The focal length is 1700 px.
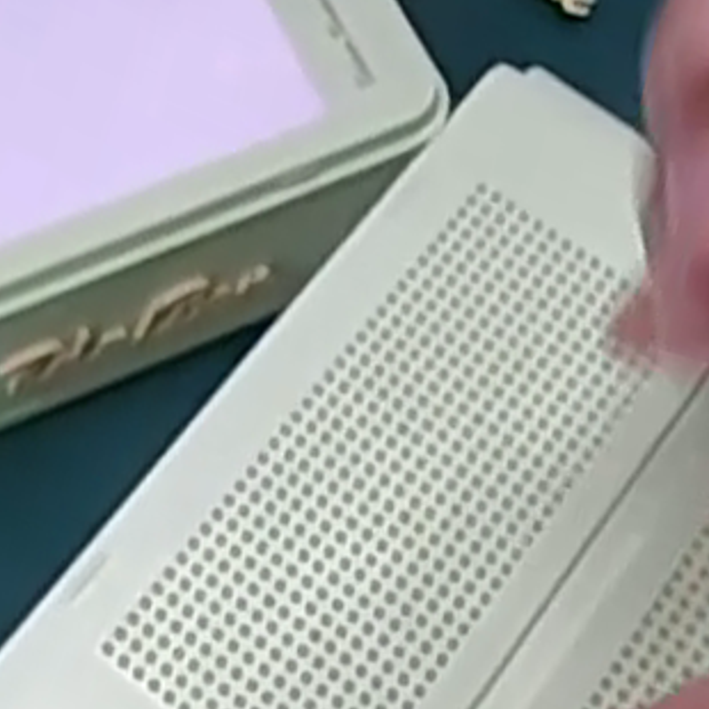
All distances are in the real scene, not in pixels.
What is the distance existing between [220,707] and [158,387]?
0.139 m

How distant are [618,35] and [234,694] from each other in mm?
213

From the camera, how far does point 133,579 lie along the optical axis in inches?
9.05

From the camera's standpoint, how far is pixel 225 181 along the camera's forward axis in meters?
0.312

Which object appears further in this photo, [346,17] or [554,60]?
[554,60]

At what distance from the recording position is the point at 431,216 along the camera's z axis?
0.252 metres

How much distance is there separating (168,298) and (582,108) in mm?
100

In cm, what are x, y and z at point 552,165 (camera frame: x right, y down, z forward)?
(3.0, -2.8, 25.5)

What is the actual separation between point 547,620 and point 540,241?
0.185ft

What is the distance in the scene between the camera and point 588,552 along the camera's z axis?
22.7 centimetres

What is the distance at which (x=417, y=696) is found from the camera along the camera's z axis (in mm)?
224

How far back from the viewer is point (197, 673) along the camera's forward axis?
225 mm

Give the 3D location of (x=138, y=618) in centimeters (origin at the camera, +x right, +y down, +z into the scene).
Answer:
(-2.8, 3.5, 22.7)

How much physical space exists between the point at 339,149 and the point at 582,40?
94mm

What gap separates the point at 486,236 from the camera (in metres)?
0.249

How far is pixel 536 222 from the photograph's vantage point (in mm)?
250

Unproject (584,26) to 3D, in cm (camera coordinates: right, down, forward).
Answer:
(5.3, -7.5, 38.6)

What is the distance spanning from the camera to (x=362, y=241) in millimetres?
254
